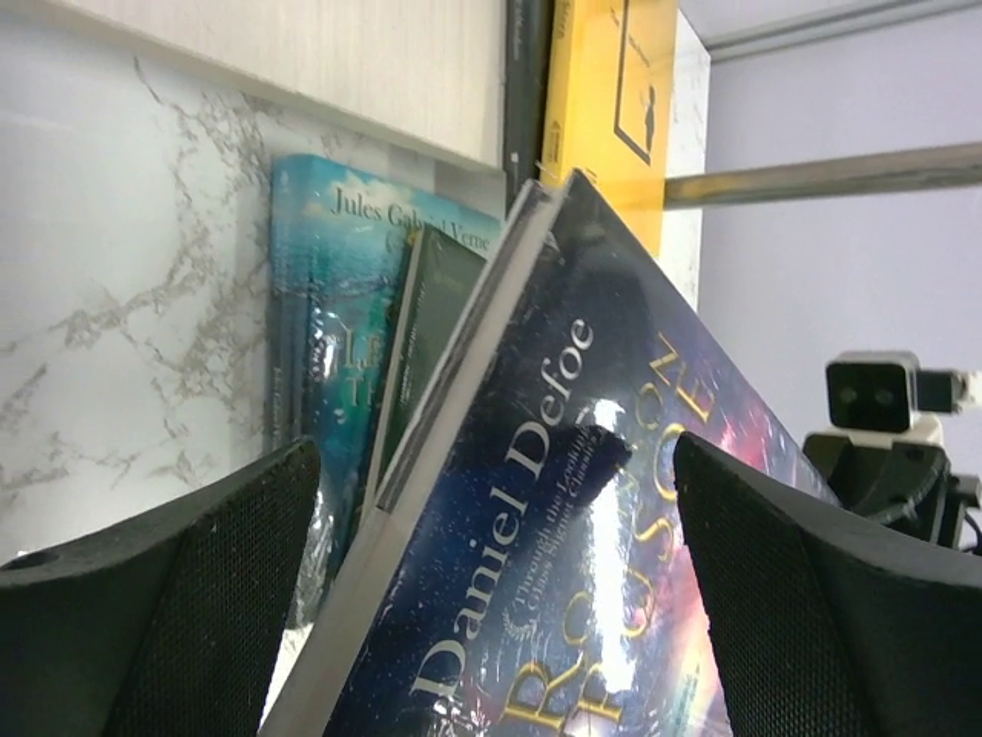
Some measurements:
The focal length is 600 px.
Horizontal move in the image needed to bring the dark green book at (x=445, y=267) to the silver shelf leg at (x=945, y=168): right.
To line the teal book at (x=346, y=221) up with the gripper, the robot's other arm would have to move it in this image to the right.
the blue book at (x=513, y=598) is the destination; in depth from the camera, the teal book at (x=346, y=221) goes closer
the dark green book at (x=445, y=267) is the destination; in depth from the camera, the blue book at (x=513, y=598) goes farther
